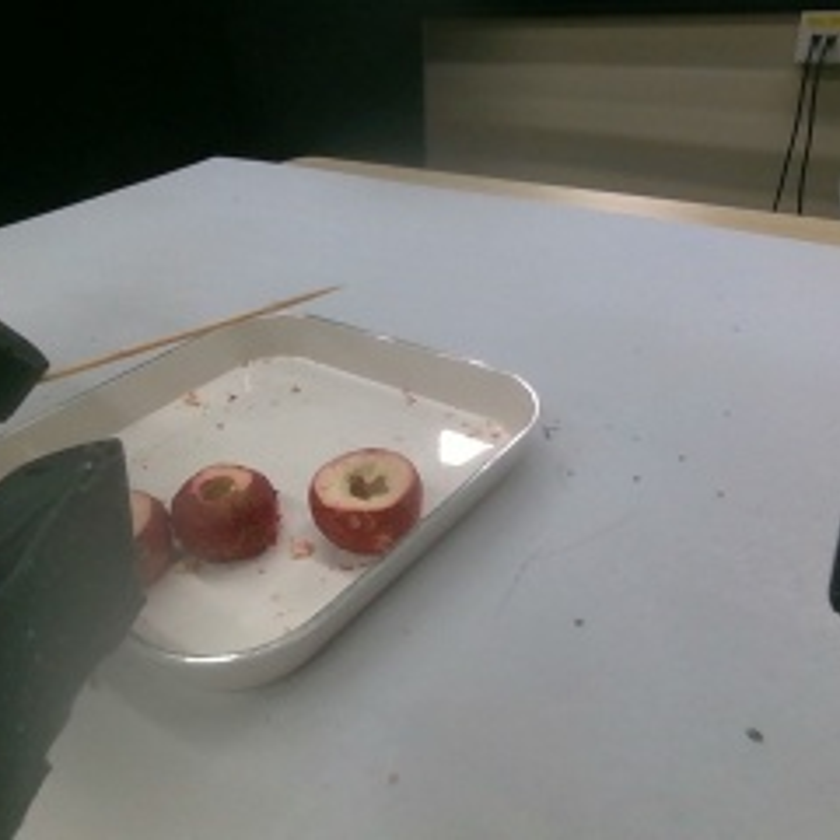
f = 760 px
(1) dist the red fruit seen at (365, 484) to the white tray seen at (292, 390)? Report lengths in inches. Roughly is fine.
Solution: roughly 4 inches
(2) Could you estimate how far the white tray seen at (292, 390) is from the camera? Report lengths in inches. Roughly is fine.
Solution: roughly 12 inches
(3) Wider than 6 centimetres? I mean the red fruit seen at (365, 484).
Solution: no
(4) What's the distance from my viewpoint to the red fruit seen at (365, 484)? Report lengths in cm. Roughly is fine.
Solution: roughly 22 centimetres
